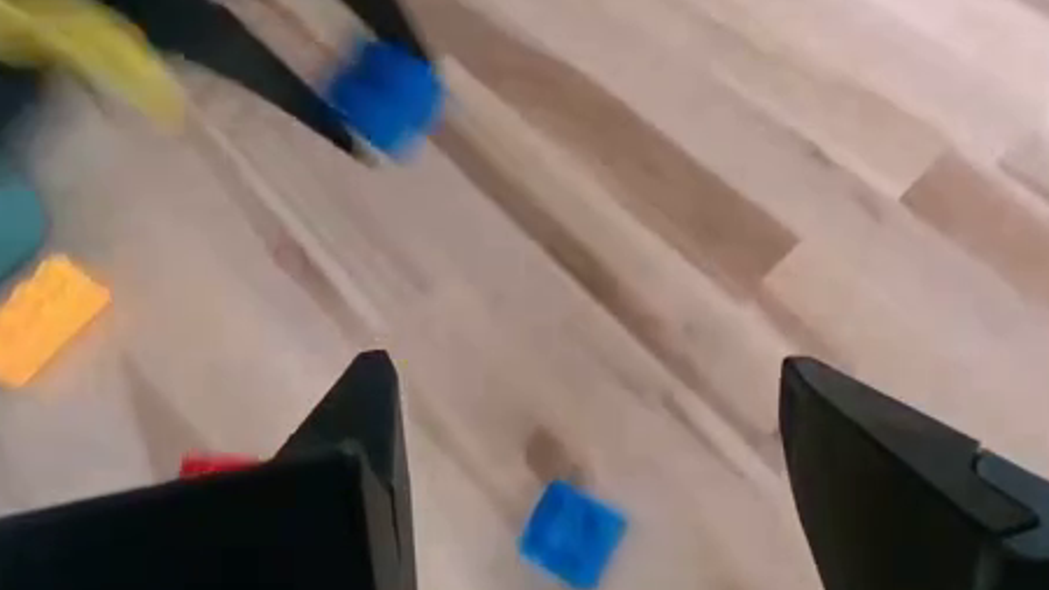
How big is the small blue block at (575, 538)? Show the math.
True span ≈ 3.6 cm
Endpoints: (531, 513), (610, 558)
Span in the image = sqrt((610 - 531)^2 + (558 - 513)^2) = 91 px
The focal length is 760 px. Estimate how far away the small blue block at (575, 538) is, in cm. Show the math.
Distance = focal length * true span / span in the image = 760 * 3.6 / 91 = 30.1 cm
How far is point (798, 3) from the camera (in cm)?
41.5
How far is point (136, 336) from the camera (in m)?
0.397
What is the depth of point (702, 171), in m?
0.380
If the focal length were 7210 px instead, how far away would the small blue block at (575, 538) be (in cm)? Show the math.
Distance = focal length * true span / span in the image = 7210 * 3.6 / 91 = 285.2 cm
